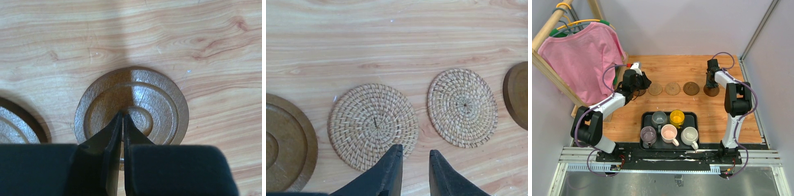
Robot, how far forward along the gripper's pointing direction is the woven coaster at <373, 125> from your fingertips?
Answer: 9.5 centimeters
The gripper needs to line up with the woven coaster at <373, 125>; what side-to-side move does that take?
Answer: 4.7 centimeters to the left
